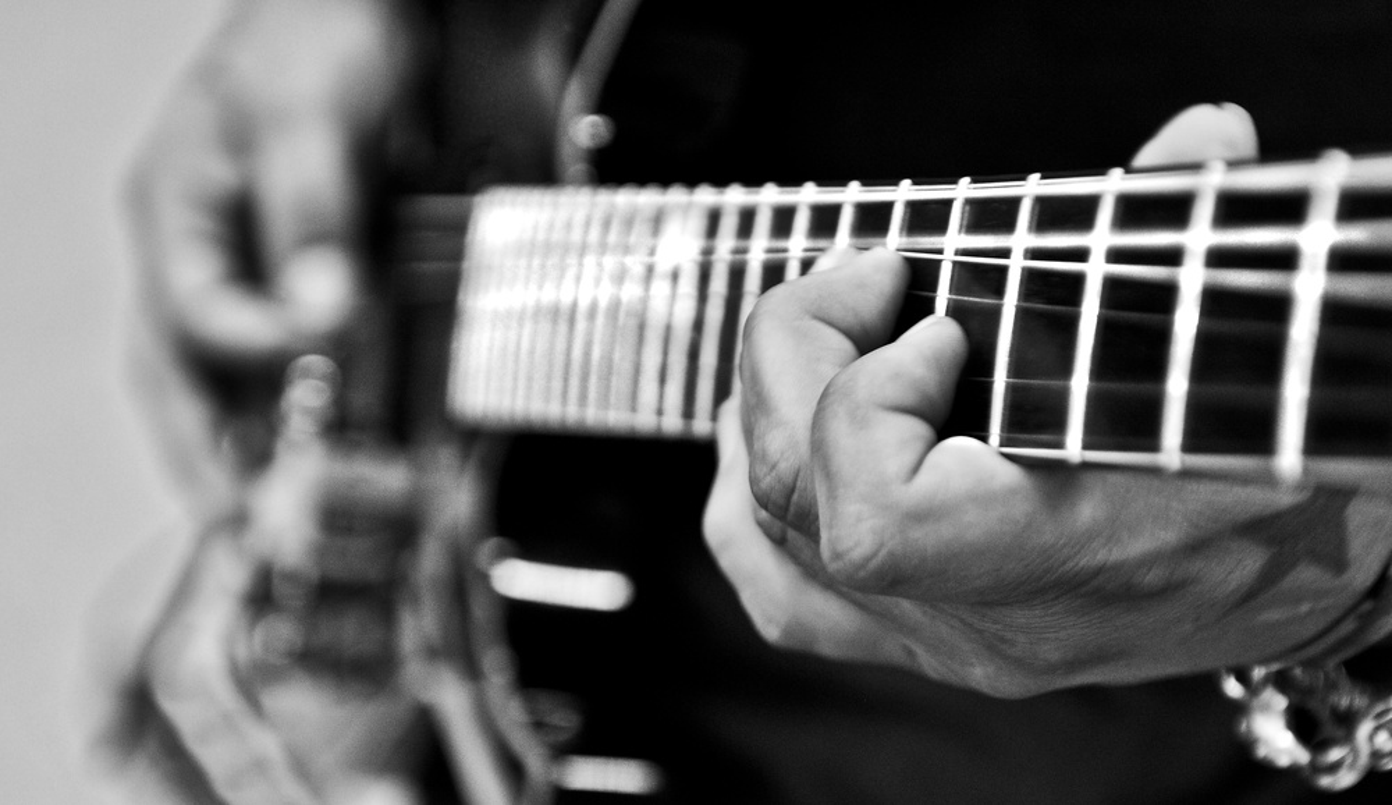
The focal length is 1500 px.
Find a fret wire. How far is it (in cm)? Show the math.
Pixel: (1307, 315)
Edge pixels: (1282, 479), (1332, 151)
Span in pixels = sqrt((1332 - 1282)^2 + (479 - 151)^2) = 332 px
Real span: about 4.4 cm
Depth = focal length * real span / span in pixels = 1500 * 4.4 / 332 = 19.9 cm
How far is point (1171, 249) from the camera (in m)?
0.212
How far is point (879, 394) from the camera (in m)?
0.227
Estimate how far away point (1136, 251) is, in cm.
21.5
